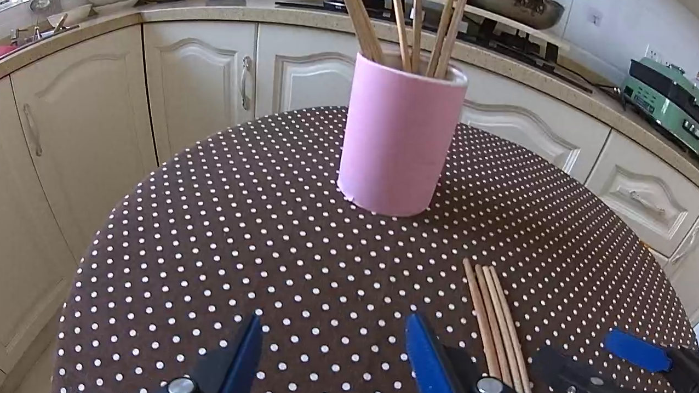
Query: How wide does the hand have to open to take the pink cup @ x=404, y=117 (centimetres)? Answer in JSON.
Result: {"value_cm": 7.7}
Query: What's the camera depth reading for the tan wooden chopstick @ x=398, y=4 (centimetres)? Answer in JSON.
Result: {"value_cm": 23.2}
